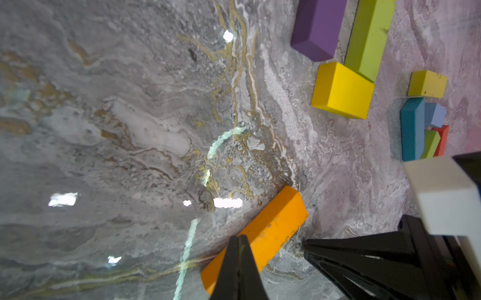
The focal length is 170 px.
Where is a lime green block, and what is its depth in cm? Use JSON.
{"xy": [374, 14], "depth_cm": 13.0}
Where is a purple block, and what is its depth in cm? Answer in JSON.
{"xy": [319, 16], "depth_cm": 10.2}
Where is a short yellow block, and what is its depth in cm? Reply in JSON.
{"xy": [428, 83], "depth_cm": 21.3}
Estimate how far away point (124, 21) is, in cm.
7.0
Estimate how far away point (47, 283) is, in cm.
7.5
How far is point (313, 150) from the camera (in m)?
0.15
